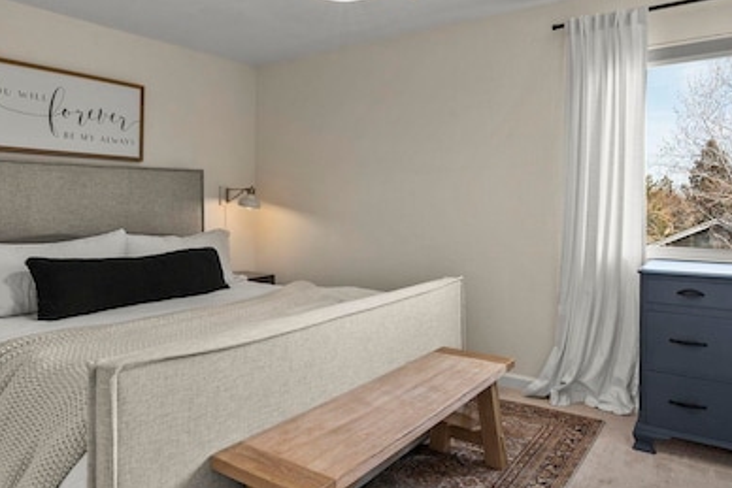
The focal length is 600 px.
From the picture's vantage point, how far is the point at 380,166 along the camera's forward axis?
428cm

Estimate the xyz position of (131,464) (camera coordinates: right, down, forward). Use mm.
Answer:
(-608, 566, 1525)

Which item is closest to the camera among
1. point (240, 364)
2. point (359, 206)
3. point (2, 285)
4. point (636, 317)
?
point (240, 364)

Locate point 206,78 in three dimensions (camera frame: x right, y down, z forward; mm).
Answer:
(-1252, -1299, 4501)

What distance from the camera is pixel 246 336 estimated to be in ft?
6.08

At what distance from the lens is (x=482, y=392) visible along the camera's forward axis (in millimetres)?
2693

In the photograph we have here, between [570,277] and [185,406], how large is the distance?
253 cm

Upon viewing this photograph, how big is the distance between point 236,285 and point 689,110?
2.82 metres

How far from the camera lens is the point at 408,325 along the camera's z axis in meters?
2.73

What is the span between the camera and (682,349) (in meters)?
2.93

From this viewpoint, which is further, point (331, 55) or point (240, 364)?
point (331, 55)

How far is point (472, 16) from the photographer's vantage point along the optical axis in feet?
12.4

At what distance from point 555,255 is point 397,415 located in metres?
1.92

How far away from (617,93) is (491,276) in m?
1.29

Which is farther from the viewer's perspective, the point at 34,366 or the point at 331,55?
the point at 331,55

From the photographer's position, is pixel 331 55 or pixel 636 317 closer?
pixel 636 317

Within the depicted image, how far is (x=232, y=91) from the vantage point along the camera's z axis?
474 cm

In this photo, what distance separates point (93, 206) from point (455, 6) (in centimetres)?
256

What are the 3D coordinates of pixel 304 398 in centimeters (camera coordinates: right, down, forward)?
(-22, 53, 209)

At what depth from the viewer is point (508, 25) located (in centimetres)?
373

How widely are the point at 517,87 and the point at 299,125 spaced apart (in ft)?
5.74

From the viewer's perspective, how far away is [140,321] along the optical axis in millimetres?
2640

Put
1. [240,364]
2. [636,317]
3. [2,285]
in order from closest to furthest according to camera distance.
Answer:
[240,364]
[2,285]
[636,317]
